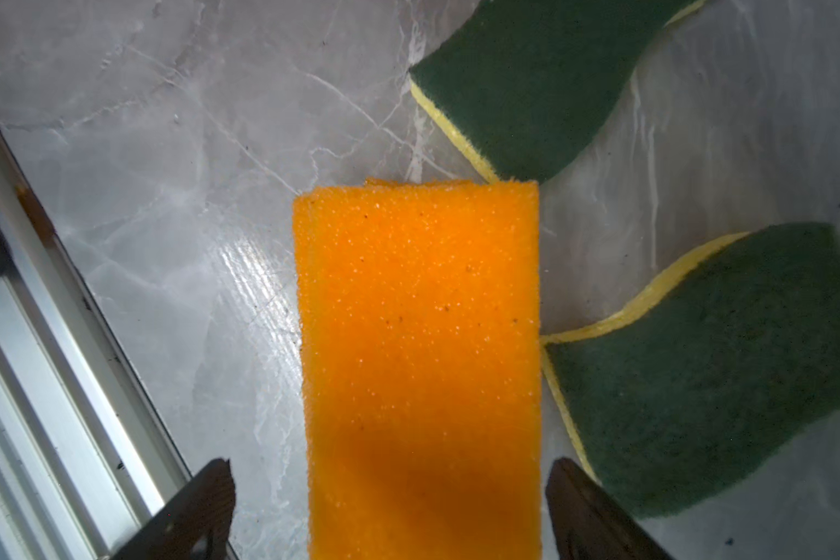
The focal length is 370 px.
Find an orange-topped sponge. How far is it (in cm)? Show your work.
Position in the image: (416, 261)
Edge pixels: (303, 395), (539, 392)
Apparent span = √((539 - 303)² + (395 - 392)²) = 236 px
Real span ≈ 7.0 cm
Depth = focal length · real span / apparent span = 370 · 7.0 / 236 = 11.0 cm
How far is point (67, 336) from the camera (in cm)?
19.3
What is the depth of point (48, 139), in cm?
19.4
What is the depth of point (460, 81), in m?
0.147
